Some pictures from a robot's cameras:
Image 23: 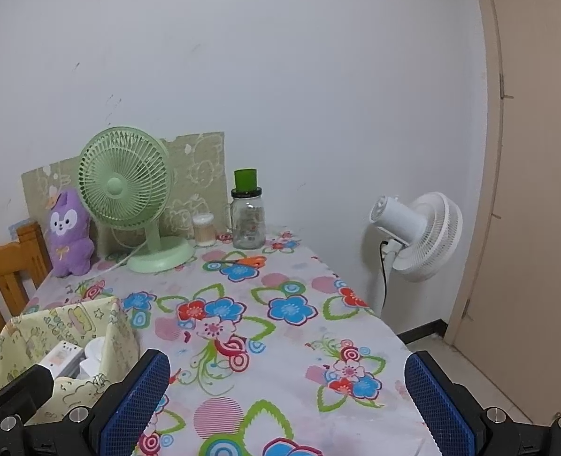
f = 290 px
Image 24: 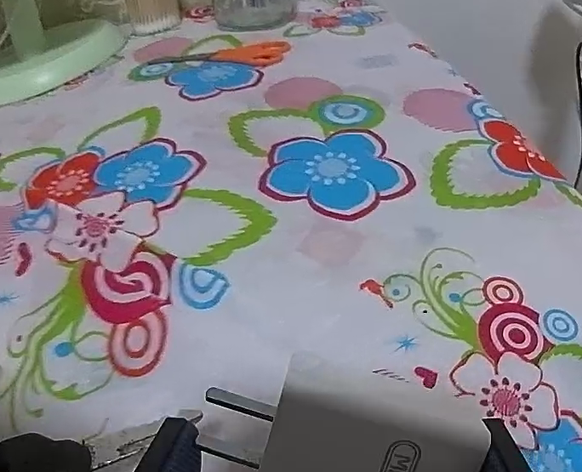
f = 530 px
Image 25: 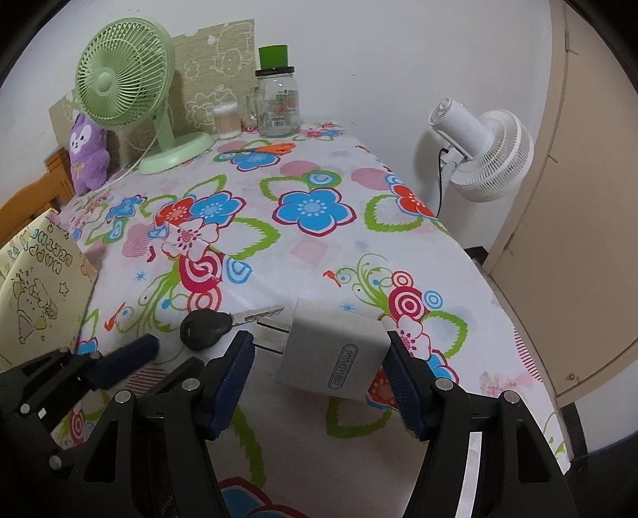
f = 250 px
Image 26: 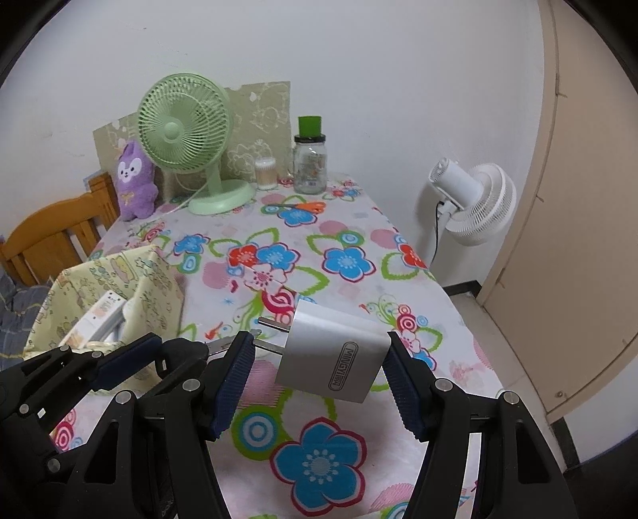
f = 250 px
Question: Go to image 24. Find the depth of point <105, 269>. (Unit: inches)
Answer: 9.4

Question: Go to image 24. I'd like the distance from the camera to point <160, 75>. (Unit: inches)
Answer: 16.3

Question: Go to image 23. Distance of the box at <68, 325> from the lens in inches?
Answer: 11.9

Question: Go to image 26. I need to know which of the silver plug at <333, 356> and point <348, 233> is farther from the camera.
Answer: point <348, 233>

